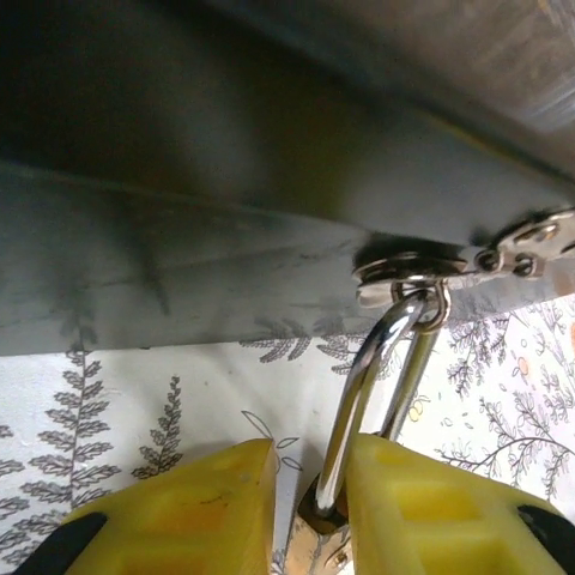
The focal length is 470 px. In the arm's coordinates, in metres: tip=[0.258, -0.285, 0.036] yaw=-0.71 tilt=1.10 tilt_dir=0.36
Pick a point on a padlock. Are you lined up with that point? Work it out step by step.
Padlock: pixel (320, 538)
Where the gripper would land, going straight down: (311, 459)
Gap right in the image: about 0.009 m
Gap up in the image: about -0.016 m
Image right, in the arm's axes = (cos(yaw), sin(yaw)) = (cos(-0.71), sin(-0.71)) = (0.758, -0.652)
Image up, in the arm's axes = (-sin(yaw), cos(yaw)) = (0.652, 0.758)
Move = gap right * image right + gap up * image up = 0.009 * (0.758, -0.652) + (-0.016) * (0.652, 0.758) = (-0.004, -0.018) m
Target = tip + move = (0.258, -0.285) + (-0.004, -0.018) = (0.254, -0.303) m
Distance to move = sqrt((-0.004)^2 + (-0.018)^2) = 0.018 m
Lined up (within 0.02 m)? 0.018 < 0.02, so yes
